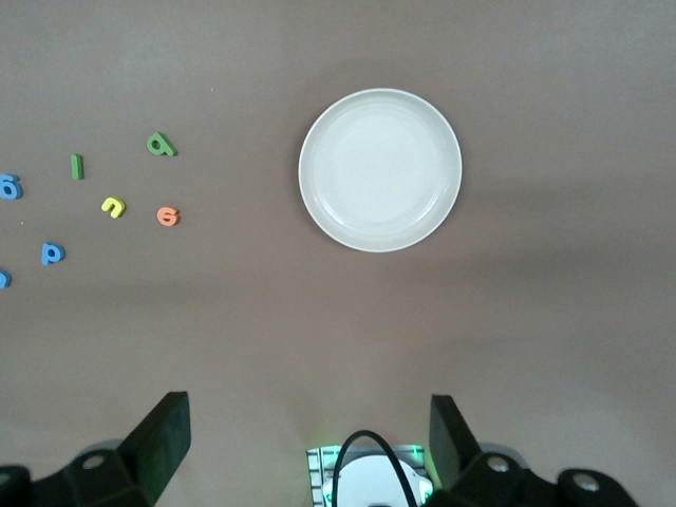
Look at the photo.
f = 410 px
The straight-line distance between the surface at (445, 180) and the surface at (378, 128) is 0.104 m.
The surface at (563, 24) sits 0.457 m from the camera.
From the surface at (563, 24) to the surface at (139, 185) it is 0.547 m.
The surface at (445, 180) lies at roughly 0.508 m from the camera.
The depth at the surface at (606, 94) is 0.481 m.
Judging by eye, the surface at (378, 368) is 0.622 m from the camera.
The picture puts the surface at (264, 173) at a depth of 0.524 m.
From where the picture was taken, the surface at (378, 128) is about 0.498 m away.
